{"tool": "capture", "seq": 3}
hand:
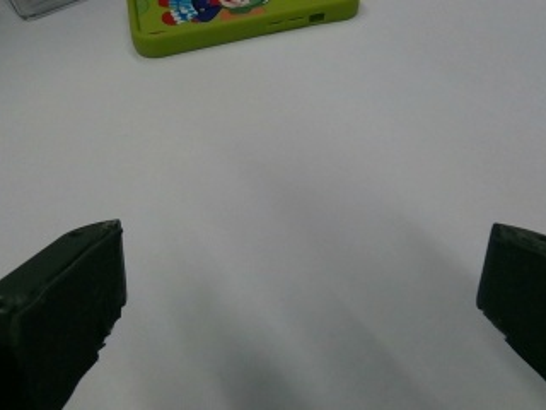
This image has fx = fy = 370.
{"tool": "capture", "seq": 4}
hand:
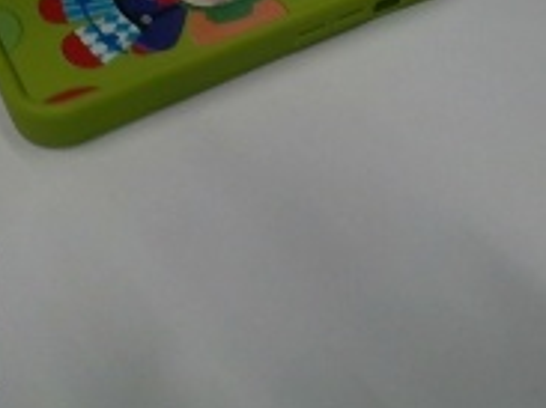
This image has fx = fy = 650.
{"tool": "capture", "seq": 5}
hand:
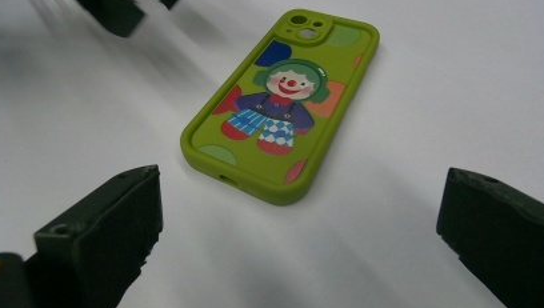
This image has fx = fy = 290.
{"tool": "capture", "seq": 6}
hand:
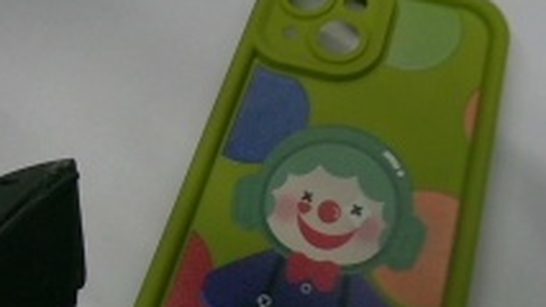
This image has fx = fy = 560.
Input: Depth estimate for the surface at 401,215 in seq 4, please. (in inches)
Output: 6.5 in
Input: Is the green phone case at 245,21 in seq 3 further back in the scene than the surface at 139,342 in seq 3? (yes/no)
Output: yes
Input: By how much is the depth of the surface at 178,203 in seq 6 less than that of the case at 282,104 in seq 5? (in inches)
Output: 1.0 in
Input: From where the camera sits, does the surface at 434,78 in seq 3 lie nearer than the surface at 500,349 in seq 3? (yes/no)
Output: no
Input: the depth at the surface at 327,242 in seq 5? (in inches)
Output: 5.3 in
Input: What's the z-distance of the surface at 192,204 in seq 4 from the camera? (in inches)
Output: 6.6 in
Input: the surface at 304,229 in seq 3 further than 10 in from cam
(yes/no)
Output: no
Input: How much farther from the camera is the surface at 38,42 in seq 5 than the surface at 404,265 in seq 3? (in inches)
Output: 4.1 in
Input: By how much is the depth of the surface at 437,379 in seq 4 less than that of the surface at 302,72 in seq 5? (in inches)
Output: 1.8 in
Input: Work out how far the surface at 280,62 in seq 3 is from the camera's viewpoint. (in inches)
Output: 8.8 in
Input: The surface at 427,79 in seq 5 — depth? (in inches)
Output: 7.5 in
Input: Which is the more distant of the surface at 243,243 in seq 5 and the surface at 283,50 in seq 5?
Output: the surface at 283,50 in seq 5
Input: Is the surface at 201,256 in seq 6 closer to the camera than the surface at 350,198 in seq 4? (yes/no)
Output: yes
